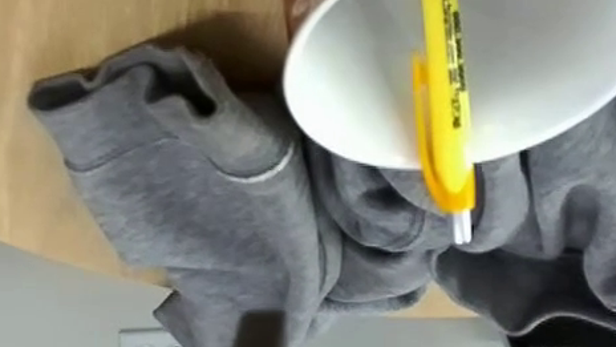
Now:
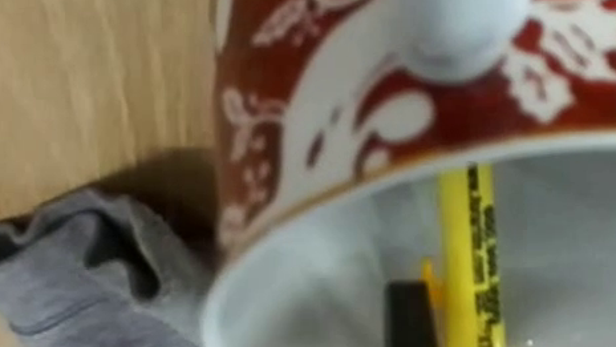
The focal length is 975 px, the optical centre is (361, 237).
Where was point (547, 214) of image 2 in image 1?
[507, 24]
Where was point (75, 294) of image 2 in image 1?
[122, 137]
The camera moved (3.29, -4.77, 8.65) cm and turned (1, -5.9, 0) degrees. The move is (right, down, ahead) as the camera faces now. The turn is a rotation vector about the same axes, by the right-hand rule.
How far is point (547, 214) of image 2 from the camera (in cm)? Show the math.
In image 1: (507, 24)
Lens distortion: small
Corrected for the turn = (507, 24) rotated by (-1, 5.9, 0) degrees = (611, 37)
Shift in y = 37 - 214 = -177 px
Pixels from centre = 37 - 237 = -200 px
Depth = (focal length * move down - pixels from centre * move ahead) / shift = (975 * (-4.77) - (-200) * 8.65) / (-177) = (-4650.75 - (-1730)) / (-177) = -2920.75 / (-177) = 16.5 cm
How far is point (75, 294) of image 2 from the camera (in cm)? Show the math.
In image 1: (122, 137)
Lens distortion: small
Corrected for the turn = (122, 137) rotated by (-1, 5.9, 0) degrees = (226, 156)
Shift in x = 226 - 75 = 151 px
Pixels from centre = 226 - 361 = -135 px
Depth = (focal length * move right - pixels from centre * move ahead) / shift = (975 * 3.29 - (-135) * 8.65) / 151 = (3207.75 - (-1167.75)) / 151 = 4375.5 / 151 = 29.0 cm
